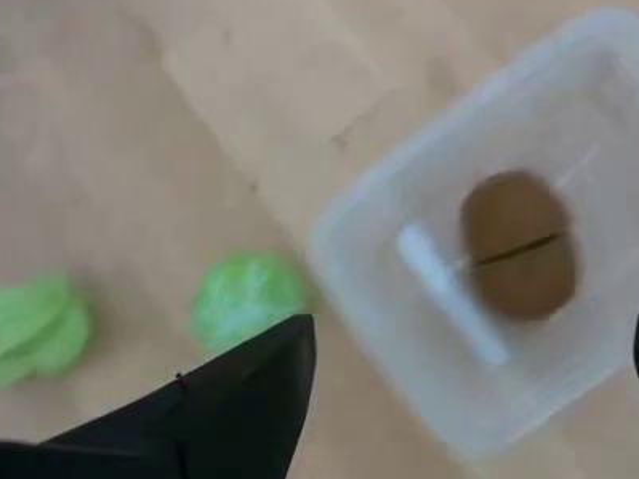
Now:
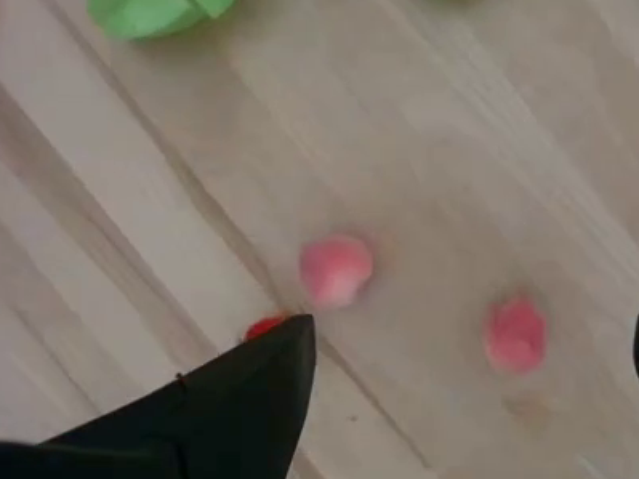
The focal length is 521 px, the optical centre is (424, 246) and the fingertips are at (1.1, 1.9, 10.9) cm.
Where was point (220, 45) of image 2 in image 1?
[67, 379]
